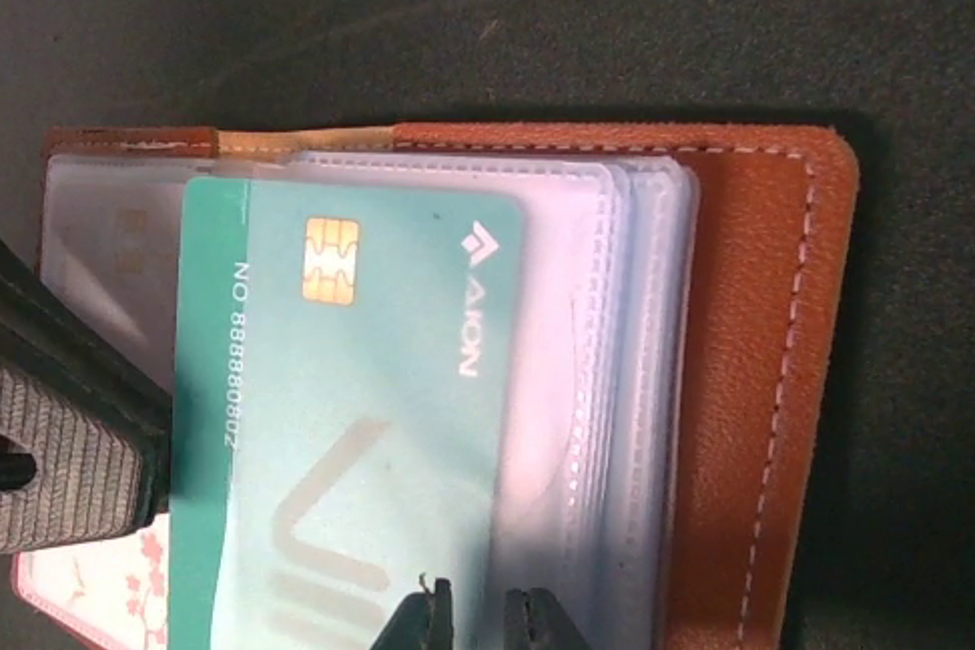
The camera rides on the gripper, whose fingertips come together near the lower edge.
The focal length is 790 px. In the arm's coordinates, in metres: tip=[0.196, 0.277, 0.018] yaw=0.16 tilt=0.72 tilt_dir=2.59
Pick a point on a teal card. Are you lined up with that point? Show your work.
Teal card: pixel (348, 315)
Going straight down, the gripper lands at: (482, 629)
Offset right in the picture ≈ -0.018 m
Offset up in the picture ≈ 0.038 m
Picture right, in the arm's axes = (cos(yaw), sin(yaw)) = (cos(0.16), sin(0.16)) = (0.987, 0.159)
Picture up, in the arm's axes = (-sin(yaw), cos(yaw)) = (-0.159, 0.987)
Move = offset right × picture right + offset up × picture up = -0.018 × (0.987, 0.159) + 0.038 × (-0.159, 0.987) = (-0.024, 0.035) m
Target = tip + move = (0.196, 0.277) + (-0.024, 0.035) = (0.172, 0.312) m
Length of the move = √((-0.024)² + 0.035²) = 0.042 m
Lined up (within 0.02 m)? 0.042 ≥ 0.02, so no
